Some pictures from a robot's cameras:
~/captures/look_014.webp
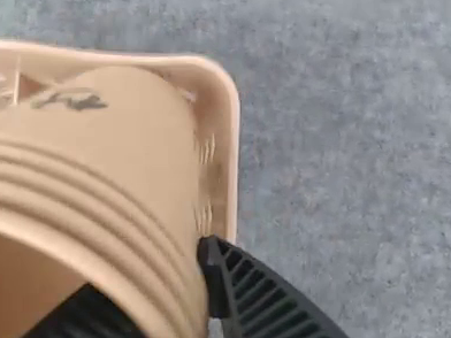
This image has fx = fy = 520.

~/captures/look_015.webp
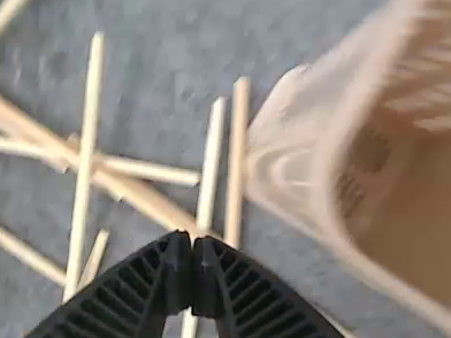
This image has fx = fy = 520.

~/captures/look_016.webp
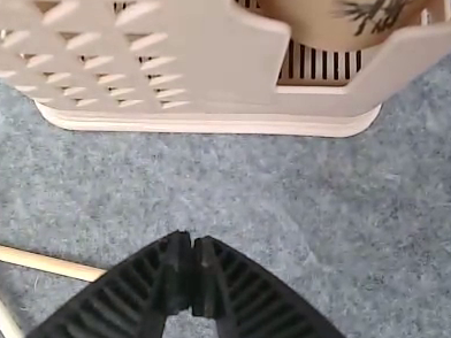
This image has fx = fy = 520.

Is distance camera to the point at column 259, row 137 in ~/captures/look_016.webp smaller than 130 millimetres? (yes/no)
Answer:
no
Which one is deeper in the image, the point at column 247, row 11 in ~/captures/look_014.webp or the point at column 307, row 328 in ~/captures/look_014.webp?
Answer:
point at column 247, row 11 in ~/captures/look_014.webp
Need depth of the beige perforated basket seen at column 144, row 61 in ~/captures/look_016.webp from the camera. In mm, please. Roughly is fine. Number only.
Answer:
139
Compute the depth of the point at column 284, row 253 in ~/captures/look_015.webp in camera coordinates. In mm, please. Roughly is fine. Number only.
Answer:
252
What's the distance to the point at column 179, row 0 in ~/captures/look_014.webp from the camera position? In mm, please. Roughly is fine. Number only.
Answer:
335
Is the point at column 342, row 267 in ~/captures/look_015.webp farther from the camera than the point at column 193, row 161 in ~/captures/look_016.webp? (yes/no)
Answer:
yes
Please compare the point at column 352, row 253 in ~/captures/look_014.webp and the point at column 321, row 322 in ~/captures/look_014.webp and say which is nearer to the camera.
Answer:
point at column 321, row 322 in ~/captures/look_014.webp
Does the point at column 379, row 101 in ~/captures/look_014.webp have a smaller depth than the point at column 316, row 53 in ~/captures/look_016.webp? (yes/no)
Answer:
no
